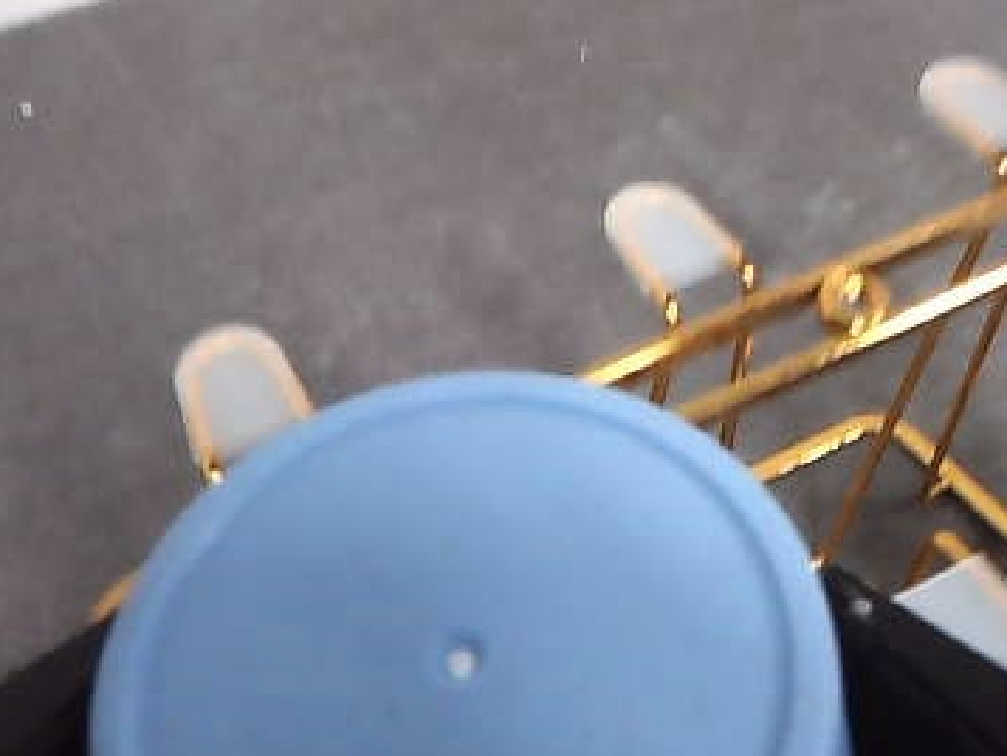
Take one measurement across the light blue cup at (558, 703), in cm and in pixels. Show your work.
True span ≈ 5.4 cm
Opposite edges: (97, 703), (841, 703)
Span in the image = 841 − 97 = 744 px
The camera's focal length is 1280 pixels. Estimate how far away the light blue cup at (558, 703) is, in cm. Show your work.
Distance from the camera = focal length × true span ÷ span in the image = 1280 × 5.4 ÷ 744 = 9.3 cm
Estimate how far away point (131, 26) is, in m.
0.550
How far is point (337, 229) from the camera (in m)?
0.467
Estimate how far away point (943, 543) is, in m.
0.365
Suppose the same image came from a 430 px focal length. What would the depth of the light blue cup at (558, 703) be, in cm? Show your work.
Distance from the camera = focal length × true span ÷ span in the image = 430 × 5.4 ÷ 744 = 3.1 cm
